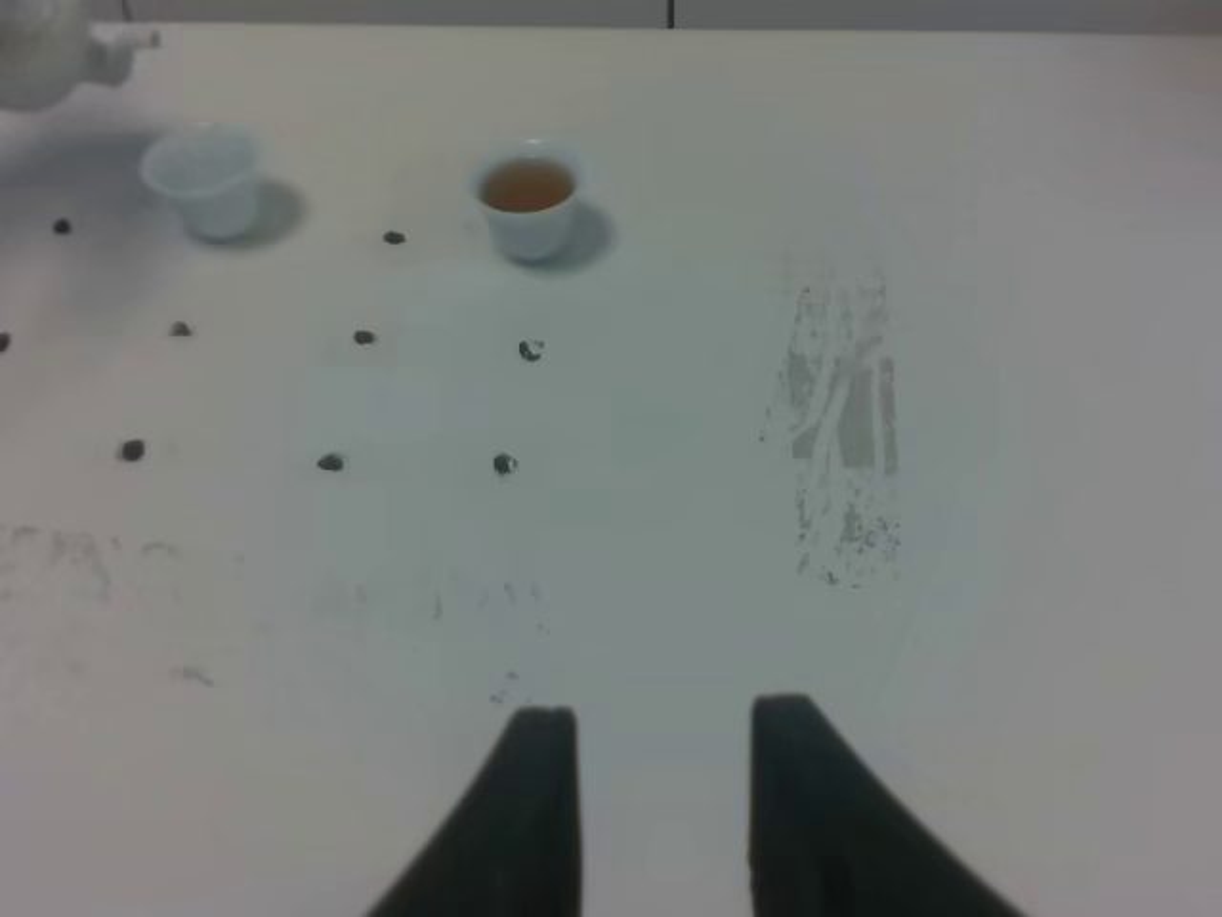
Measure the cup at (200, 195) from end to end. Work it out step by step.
Real span ≈ 5.4 cm
Edge pixels: (200, 125), (200, 235)
Apparent span = 235 - 125 = 110 px
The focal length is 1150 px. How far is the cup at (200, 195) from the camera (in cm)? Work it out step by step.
Distance = focal length × real span / apparent span = 1150 × 5.4 / 110 = 56.5 cm
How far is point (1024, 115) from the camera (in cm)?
62.5
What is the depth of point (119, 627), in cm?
44.1
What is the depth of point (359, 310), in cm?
55.0
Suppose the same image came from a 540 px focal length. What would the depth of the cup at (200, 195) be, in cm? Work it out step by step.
Distance = focal length × real span / apparent span = 540 × 5.4 / 110 = 26.5 cm
